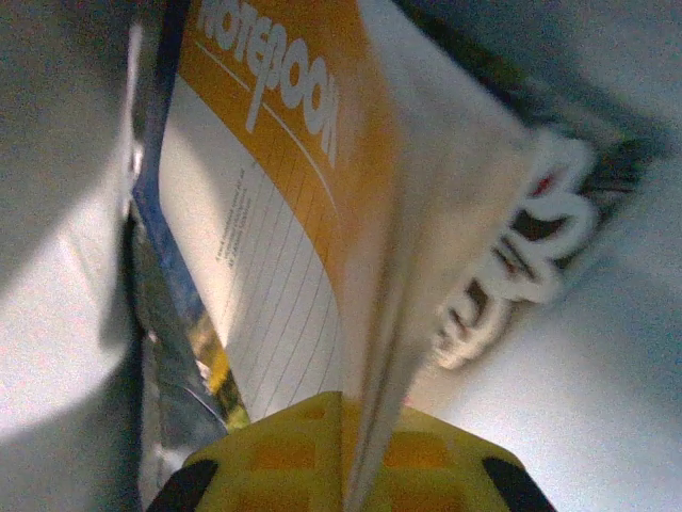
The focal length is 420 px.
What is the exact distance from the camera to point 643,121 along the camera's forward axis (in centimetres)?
7.5

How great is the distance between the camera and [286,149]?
0.131 metres

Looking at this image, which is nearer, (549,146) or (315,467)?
(315,467)

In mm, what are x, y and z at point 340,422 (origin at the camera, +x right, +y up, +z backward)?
(0, -29, -76)

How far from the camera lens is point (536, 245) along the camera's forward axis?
9.6 centimetres

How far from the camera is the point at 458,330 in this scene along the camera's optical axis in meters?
0.117

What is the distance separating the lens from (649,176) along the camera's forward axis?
7.7cm

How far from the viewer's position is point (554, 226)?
92mm

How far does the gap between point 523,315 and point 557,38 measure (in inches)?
2.39

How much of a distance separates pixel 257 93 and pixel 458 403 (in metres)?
0.115

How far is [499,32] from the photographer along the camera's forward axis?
0.090 meters

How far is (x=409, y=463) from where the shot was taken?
0.230ft

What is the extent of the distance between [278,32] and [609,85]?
88mm

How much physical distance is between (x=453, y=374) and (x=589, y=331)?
0.042 m

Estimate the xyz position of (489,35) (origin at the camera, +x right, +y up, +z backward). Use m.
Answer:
(0.032, 0.050, -0.091)

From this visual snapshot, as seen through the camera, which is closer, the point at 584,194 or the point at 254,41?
the point at 584,194

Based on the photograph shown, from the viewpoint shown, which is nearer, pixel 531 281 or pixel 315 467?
pixel 315 467

